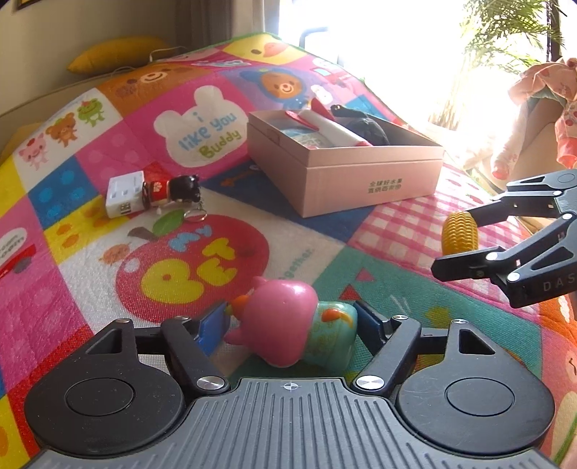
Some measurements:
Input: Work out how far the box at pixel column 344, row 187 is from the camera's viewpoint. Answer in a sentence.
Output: The distance from the camera to the box at pixel column 344, row 187 comes out to 10.1 in.
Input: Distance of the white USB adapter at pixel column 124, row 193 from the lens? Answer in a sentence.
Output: The camera depth at the white USB adapter at pixel column 124, row 193 is 10.4 in.
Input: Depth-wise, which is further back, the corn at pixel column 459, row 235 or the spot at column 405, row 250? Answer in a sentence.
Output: In terms of distance to the camera, between the corn at pixel column 459, row 235 and the spot at column 405, row 250 the larger belongs to the spot at column 405, row 250.
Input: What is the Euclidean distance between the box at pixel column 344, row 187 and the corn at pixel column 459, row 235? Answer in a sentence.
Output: The box at pixel column 344, row 187 and the corn at pixel column 459, row 235 sit about 4.8 in from each other.
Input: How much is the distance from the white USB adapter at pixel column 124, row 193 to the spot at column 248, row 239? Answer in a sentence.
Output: The distance separating the white USB adapter at pixel column 124, row 193 and the spot at column 248, row 239 is roughly 6.4 in.
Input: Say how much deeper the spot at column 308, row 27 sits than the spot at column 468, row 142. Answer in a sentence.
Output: The spot at column 308, row 27 is farther from the camera than the spot at column 468, row 142 by 59.5 in.
